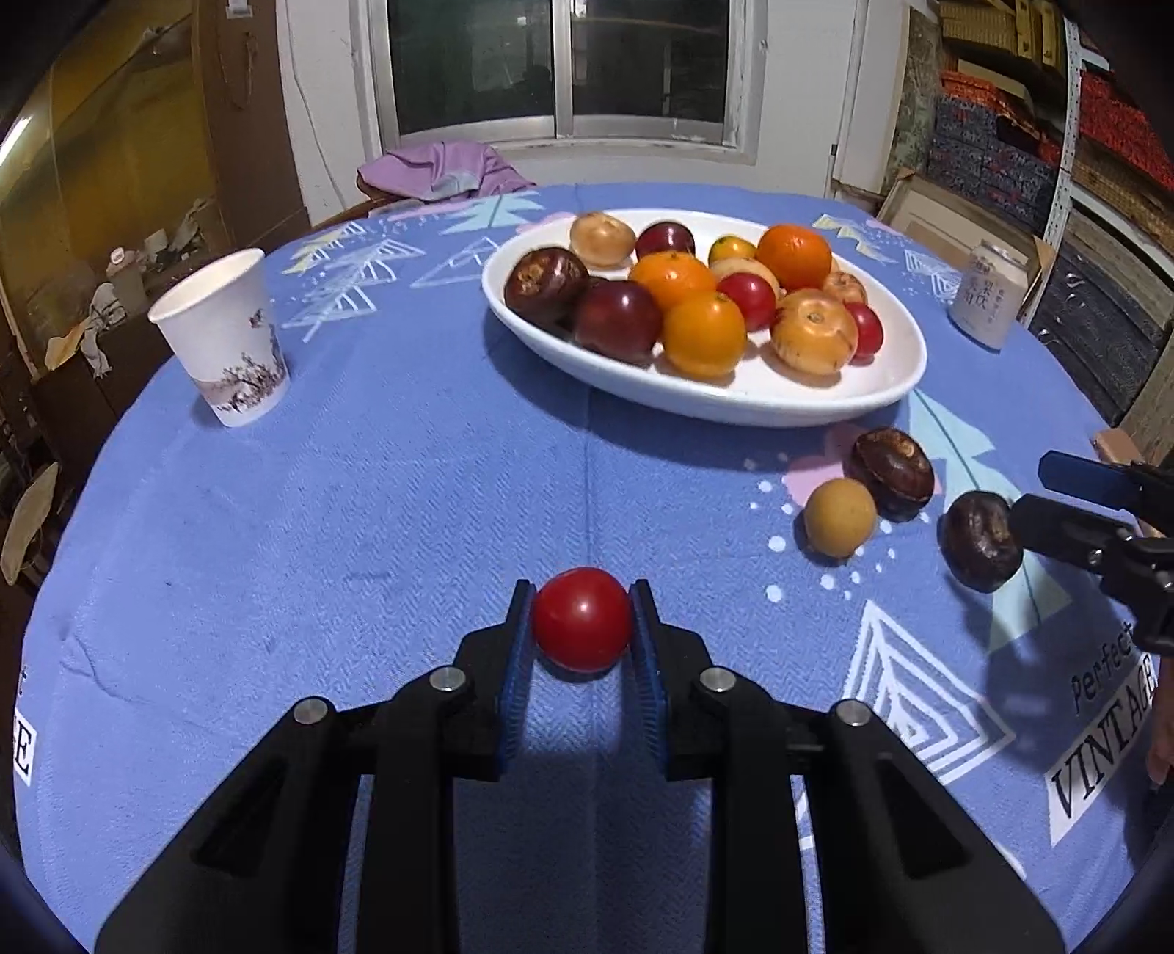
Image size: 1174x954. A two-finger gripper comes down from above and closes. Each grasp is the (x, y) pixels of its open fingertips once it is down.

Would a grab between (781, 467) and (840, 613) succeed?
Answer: No

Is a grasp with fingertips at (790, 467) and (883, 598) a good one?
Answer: No

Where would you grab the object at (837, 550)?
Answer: [[745, 500], [904, 563]]

